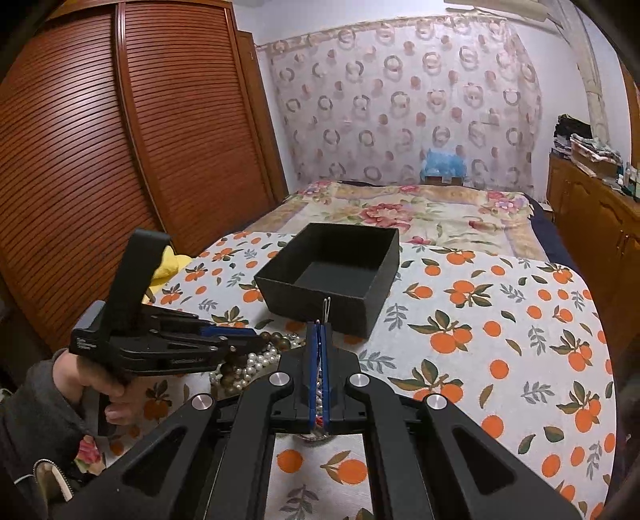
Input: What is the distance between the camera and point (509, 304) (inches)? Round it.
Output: approx. 9 inches
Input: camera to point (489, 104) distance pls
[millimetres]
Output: approx. 1200 millimetres
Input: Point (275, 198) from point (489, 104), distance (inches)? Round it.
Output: approx. 70 inches
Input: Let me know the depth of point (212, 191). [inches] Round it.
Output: approx. 41 inches
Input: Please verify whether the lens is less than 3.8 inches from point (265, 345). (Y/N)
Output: N
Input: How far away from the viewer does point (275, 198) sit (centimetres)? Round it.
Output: approx. 147 centimetres
